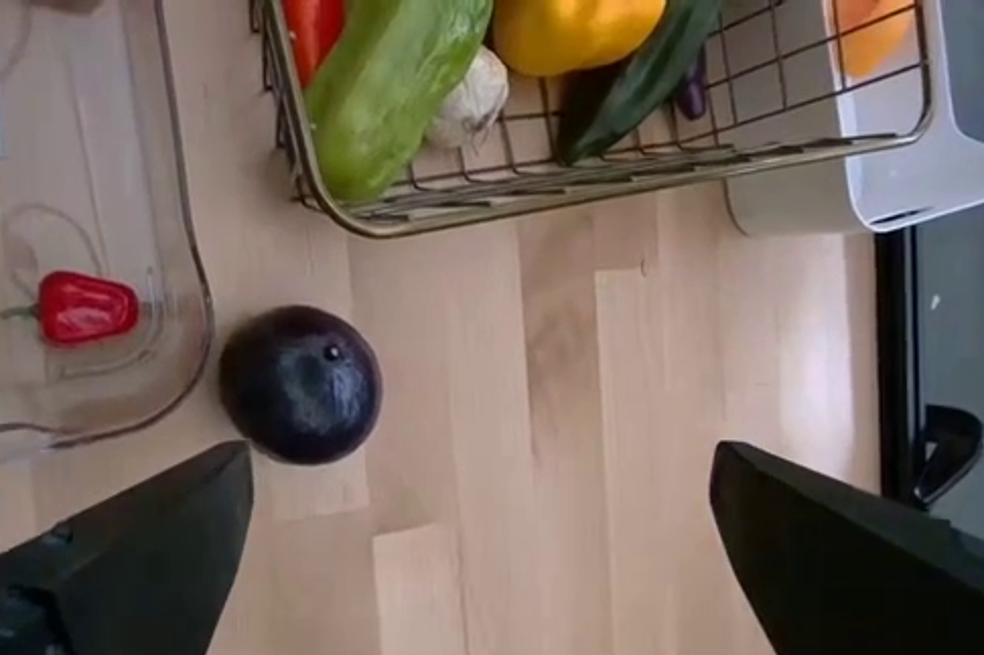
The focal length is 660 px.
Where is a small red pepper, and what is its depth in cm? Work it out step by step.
Pixel: (86, 311)
Edge pixels: (9, 309), (138, 309)
Apparent size = 138 - 9 = 129 px
Physical size: about 5.3 cm
Distance = focal length * physical size / apparent size = 660 * 5.3 / 129 = 27.1 cm
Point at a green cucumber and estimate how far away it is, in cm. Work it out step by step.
Pixel: (396, 63)
Edge pixels: (328, 59), (436, 110)
Apparent size = sqrt((436 - 328)^2 + (110 - 59)^2) = 119 px
Physical size: about 4.5 cm
Distance = focal length * physical size / apparent size = 660 * 4.5 / 119 = 25.0 cm
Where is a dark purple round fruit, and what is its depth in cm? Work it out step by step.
Pixel: (297, 366)
Edge pixels: (220, 385), (380, 385)
Apparent size = 380 - 220 = 160 px
Physical size: about 6.4 cm
Distance = focal length * physical size / apparent size = 660 * 6.4 / 160 = 26.4 cm
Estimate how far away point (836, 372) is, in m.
0.445
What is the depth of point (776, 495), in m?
0.093
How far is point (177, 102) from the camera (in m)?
0.282
